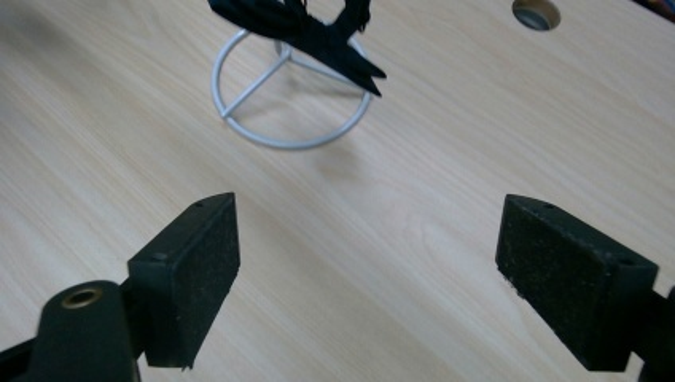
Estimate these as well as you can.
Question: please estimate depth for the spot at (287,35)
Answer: 16.6 centimeters

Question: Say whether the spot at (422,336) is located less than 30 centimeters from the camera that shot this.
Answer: Yes

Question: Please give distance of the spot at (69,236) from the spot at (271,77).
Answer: 19.5 centimeters

